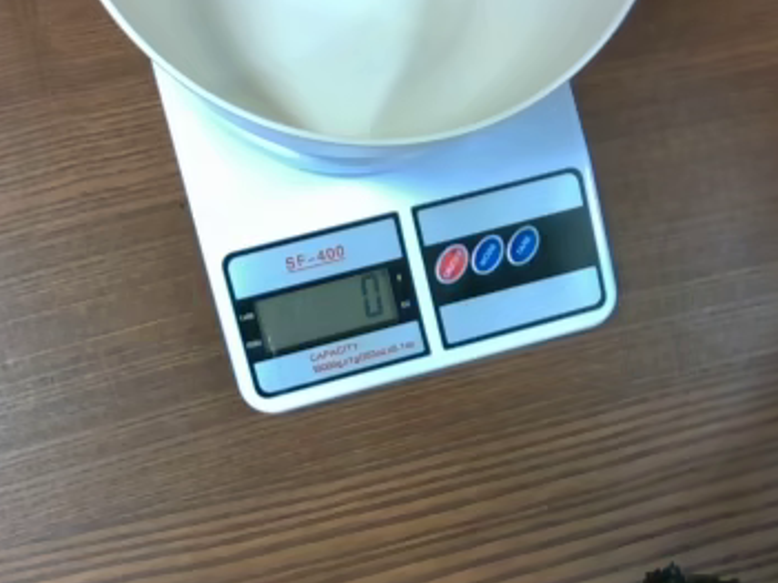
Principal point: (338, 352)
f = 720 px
Using the camera axes x right, y up, z backward, what are the x, y, z coordinates of the display in millimetres? -5, 14, -270
